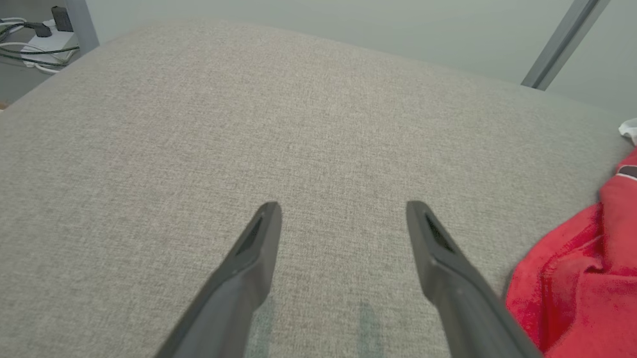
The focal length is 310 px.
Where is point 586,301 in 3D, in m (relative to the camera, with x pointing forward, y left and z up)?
(0.136, -0.130, -0.060)

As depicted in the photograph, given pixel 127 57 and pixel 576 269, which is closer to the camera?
pixel 576 269

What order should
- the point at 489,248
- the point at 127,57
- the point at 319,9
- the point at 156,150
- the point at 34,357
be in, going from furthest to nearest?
the point at 319,9 → the point at 127,57 → the point at 156,150 → the point at 489,248 → the point at 34,357

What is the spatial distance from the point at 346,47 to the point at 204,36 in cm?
15.1

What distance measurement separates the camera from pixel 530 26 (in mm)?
569

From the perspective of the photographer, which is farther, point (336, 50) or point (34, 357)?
point (336, 50)

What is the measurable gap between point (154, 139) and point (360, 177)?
0.134 m

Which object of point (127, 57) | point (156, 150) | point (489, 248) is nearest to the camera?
point (489, 248)

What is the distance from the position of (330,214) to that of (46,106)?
0.217 metres

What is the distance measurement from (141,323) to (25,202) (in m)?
0.099

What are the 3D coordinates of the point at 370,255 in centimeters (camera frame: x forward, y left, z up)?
(16.4, -2.8, -4.1)

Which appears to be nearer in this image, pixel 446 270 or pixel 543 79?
pixel 446 270

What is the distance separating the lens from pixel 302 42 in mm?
357

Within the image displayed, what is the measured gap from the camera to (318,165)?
20.6cm

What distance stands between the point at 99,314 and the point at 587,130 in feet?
1.370

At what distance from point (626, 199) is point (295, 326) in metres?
0.226

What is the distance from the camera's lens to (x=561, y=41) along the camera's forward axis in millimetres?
584

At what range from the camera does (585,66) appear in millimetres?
607

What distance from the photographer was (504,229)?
0.602 ft

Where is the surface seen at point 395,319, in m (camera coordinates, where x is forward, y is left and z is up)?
(0.143, -0.036, -0.067)

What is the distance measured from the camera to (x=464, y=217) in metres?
0.188

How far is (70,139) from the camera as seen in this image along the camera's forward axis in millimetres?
208

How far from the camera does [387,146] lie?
228 millimetres
